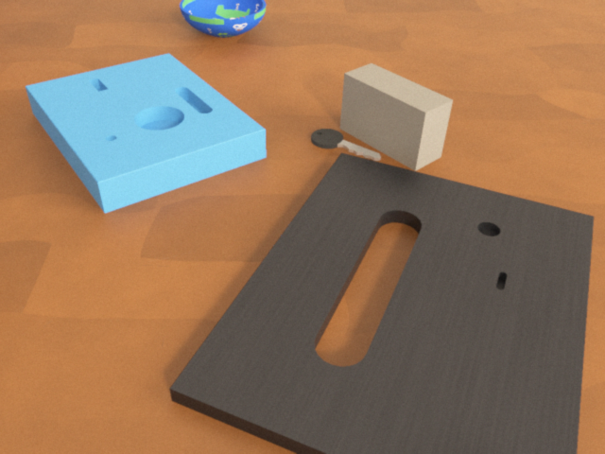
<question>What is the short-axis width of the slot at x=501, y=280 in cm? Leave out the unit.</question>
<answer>0.4</answer>
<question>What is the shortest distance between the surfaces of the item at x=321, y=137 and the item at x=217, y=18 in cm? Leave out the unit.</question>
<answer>18.0</answer>
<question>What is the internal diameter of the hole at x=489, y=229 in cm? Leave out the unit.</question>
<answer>1.3</answer>
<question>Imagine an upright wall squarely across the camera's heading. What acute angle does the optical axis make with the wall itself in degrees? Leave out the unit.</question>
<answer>51</answer>
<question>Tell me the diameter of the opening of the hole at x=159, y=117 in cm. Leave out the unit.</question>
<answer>3.5</answer>
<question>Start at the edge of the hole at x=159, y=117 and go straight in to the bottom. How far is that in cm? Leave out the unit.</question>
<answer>1.1</answer>
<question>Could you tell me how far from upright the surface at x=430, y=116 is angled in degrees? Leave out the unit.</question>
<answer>1</answer>
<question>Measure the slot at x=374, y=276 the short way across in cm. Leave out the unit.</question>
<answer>2.5</answer>
